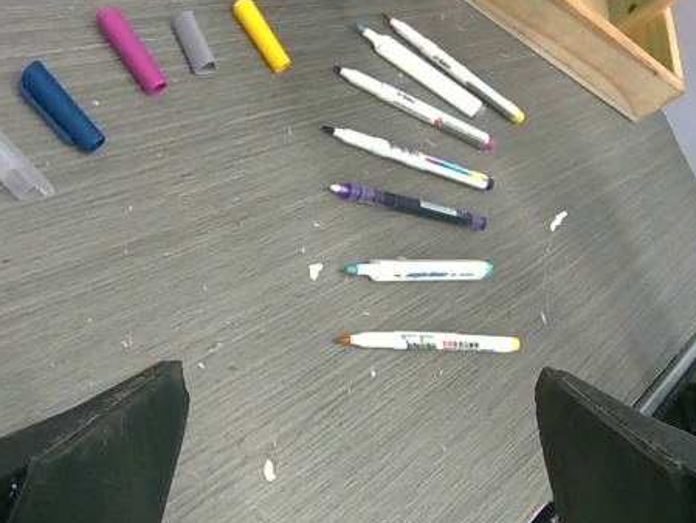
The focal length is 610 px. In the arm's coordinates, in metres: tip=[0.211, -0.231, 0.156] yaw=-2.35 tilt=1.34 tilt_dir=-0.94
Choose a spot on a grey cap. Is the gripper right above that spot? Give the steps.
Grey cap: at (188, 30)
Going straight down, the gripper lands at: (172, 457)
Error right in the picture ≈ -0.027 m, after correcting for the viewing angle (in raw pixels, the point is right of the landing spot)
Error up in the picture ≈ 0.211 m
Picture right, in the arm's axes = (cos(yaw), sin(yaw)) = (cos(-2.35), sin(-2.35)) = (-0.703, -0.711)
Picture up, in the arm's axes = (-sin(yaw), cos(yaw)) = (0.711, -0.703)
Move = error right × picture right + error up × picture up = -0.027 × (-0.703, -0.711) + 0.211 × (0.711, -0.703) = (0.169, -0.129) m
Target = tip + move = (0.211, -0.231) + (0.169, -0.129) = (0.380, -0.360) m
Length of the move = √(0.169² + (-0.129)²) = 0.213 m
Lined up (within 0.02 m)? 0.213 ≥ 0.02, so no
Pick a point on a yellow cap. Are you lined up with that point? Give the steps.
Yellow cap: at (247, 11)
Going straight down, the gripper lands at: (172, 457)
Error right in the picture ≈ 0.001 m
Error up in the picture ≈ 0.242 m
Picture right, in the arm's axes = (cos(yaw), sin(yaw)) = (cos(-2.35), sin(-2.35)) = (-0.703, -0.711)
Picture up, in the arm's axes = (-sin(yaw), cos(yaw)) = (0.711, -0.703)
Move = error right × picture right + error up × picture up = 0.001 × (-0.703, -0.711) + 0.242 × (0.711, -0.703) = (0.171, -0.171) m
Target = tip + move = (0.211, -0.231) + (0.171, -0.171) = (0.382, -0.402) m
Length of the move = √(0.171² + (-0.171)²) = 0.242 m
Lined up (within 0.02 m)? 0.242 ≥ 0.02, so no
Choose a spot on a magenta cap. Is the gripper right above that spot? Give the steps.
Magenta cap: at (112, 22)
Going straight down, the gripper lands at: (172, 457)
Error right in the picture ≈ -0.062 m
Error up in the picture ≈ 0.193 m
Picture right, in the arm's axes = (cos(yaw), sin(yaw)) = (cos(-2.35), sin(-2.35)) = (-0.703, -0.711)
Picture up, in the arm's axes = (-sin(yaw), cos(yaw)) = (0.711, -0.703)
Move = error right × picture right + error up × picture up = -0.062 × (-0.703, -0.711) + 0.193 × (0.711, -0.703) = (0.181, -0.092) m
Target = tip + move = (0.211, -0.231) + (0.181, -0.092) = (0.392, -0.323) m
Length of the move = √(0.181² + (-0.092)²) = 0.203 m
Lined up (within 0.02 m)? 0.203 ≥ 0.02, so no
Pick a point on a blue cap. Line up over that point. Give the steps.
Blue cap: at (39, 87)
Going straight down, the gripper lands at: (172, 457)
Error right in the picture ≈ -0.083 m
Error up in the picture ≈ 0.144 m
Picture right, in the arm's axes = (cos(yaw), sin(yaw)) = (cos(-2.35), sin(-2.35)) = (-0.703, -0.711)
Picture up, in the arm's axes = (-sin(yaw), cos(yaw)) = (0.711, -0.703)
Move = error right × picture right + error up × picture up = -0.083 × (-0.703, -0.711) + 0.144 × (0.711, -0.703) = (0.161, -0.042) m
Target = tip + move = (0.211, -0.231) + (0.161, -0.042) = (0.372, -0.273) m
Length of the move = √(0.161² + (-0.042)²) = 0.166 m
Lined up to begin with (within 0.02 m)? 0.166 ≥ 0.02, so no
